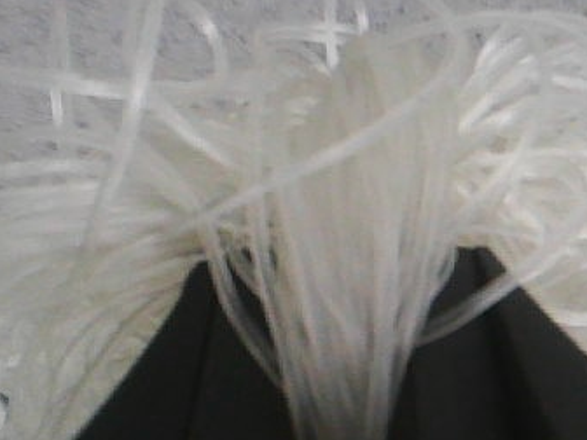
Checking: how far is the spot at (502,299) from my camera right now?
3.9 inches
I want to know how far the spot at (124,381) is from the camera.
3.5 inches
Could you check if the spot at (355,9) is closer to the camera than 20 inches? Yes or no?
Yes
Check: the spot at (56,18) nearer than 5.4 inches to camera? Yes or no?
No
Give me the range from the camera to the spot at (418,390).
3.5 inches
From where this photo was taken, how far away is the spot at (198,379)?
3.5 inches
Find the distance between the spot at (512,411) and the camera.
3.3 inches
